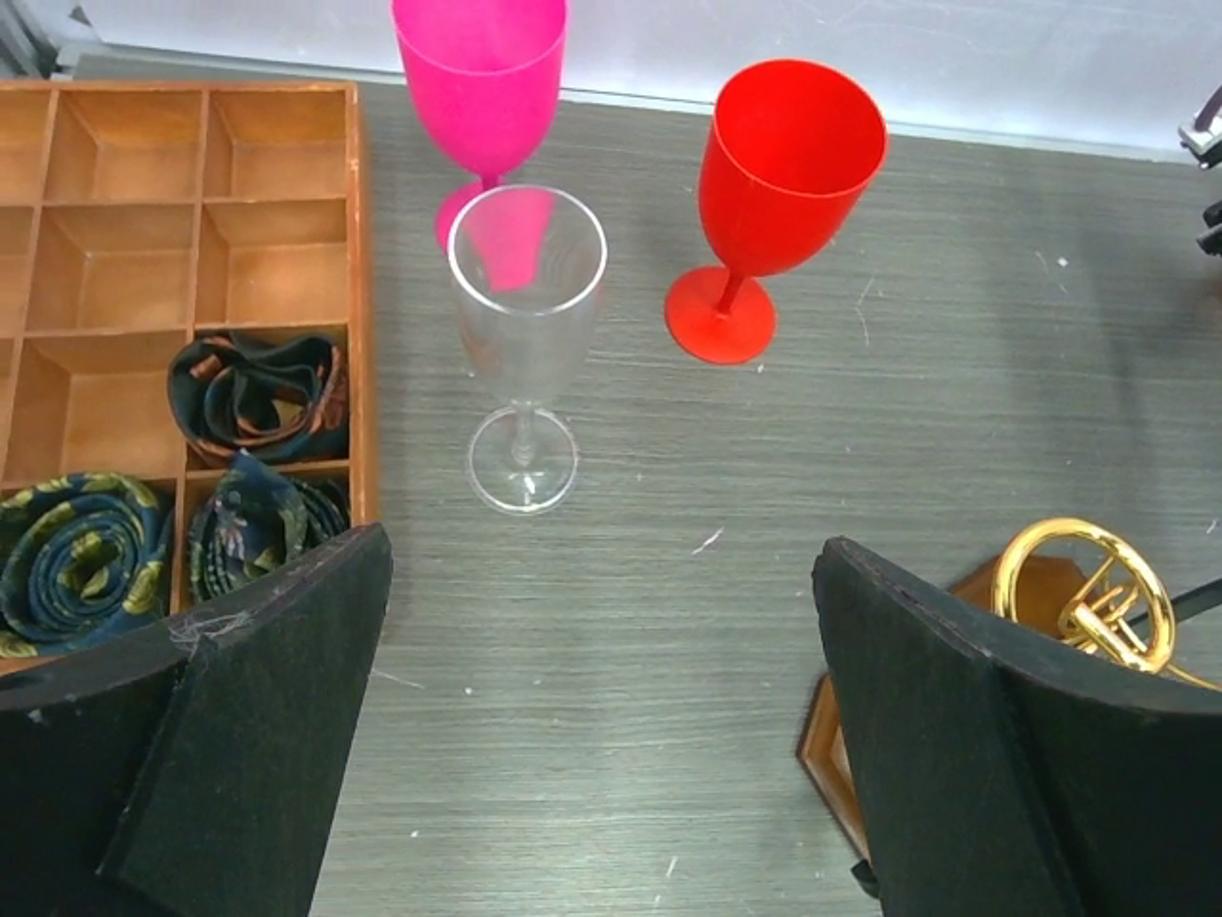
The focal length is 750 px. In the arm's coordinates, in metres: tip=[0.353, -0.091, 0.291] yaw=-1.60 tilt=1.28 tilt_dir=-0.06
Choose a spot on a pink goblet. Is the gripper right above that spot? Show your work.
Pink goblet: pixel (482, 58)
Where the gripper would land: (542, 687)
Offset right in the picture ≈ -0.054 m
Offset up in the picture ≈ 0.322 m
Picture right, in the arm's axes = (cos(yaw), sin(yaw)) = (cos(-1.60), sin(-1.60)) = (-0.029, -1.000)
Picture up, in the arm's axes = (-sin(yaw), cos(yaw)) = (1.000, -0.029)
Move = offset right * picture right + offset up * picture up = -0.054 * (-0.029, -1.000) + 0.322 * (1.000, -0.029) = (0.324, 0.045) m
Target = tip + move = (0.353, -0.091) + (0.324, 0.045) = (0.677, -0.046) m
Distance to move = sqrt(0.324^2 + 0.045^2) = 0.327 m
Lined up (within 0.02 m)? 0.327 >= 0.02, so no
